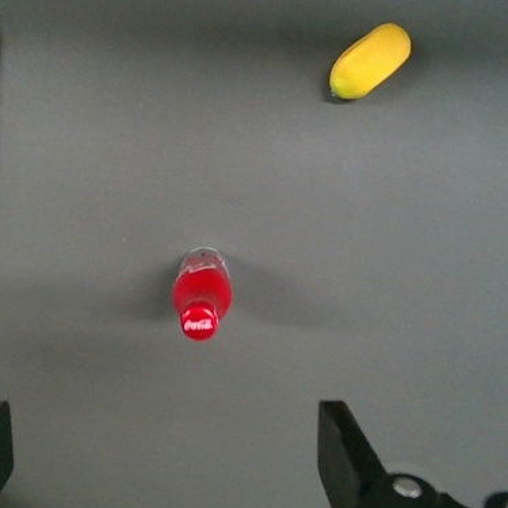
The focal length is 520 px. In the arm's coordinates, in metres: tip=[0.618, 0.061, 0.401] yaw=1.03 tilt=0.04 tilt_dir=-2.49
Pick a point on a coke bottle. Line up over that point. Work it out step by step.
Coke bottle: pixel (202, 295)
Where the gripper would land: (197, 236)
Error right in the image ≈ 0.008 m
Error up in the image ≈ -0.025 m
Image right, in the arm's axes = (cos(yaw), sin(yaw)) = (cos(1.03), sin(1.03)) = (0.515, 0.857)
Image up, in the arm's axes = (-sin(yaw), cos(yaw)) = (-0.857, 0.515)
Move = error right × image right + error up × image up = 0.008 × (0.515, 0.857) + (-0.025) × (-0.857, 0.515) = (0.026, -0.006) m
Target = tip + move = (0.618, 0.061) + (0.026, -0.006) = (0.644, 0.055) m
Distance to move = √(0.026² + (-0.006)²) = 0.027 m
Lined up already (within 0.02 m)? 0.027 ≥ 0.02, so no
